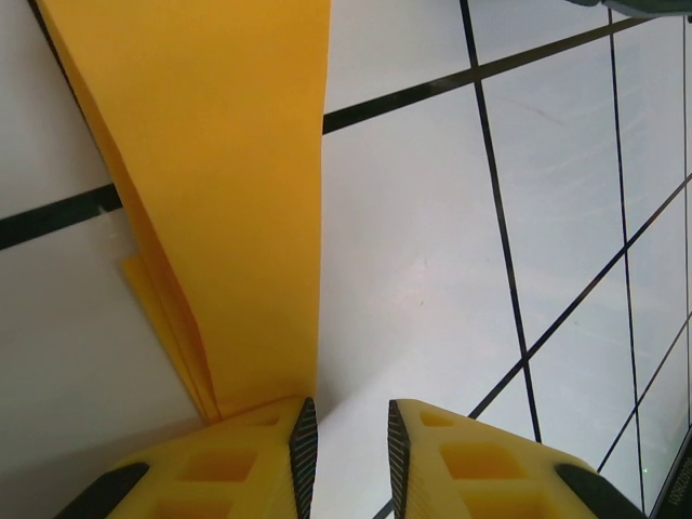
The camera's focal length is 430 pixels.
the point at (315, 475) distance to camera:
9.8 cm.
depth margin the point at (547, 201) over the point at (210, 415):
7.5 cm.
the point at (225, 448) depth (from camera):
7.0 cm.
the point at (74, 112) range from camera:
6.4 cm.
depth reading for the point at (196, 260):
7.6 cm.
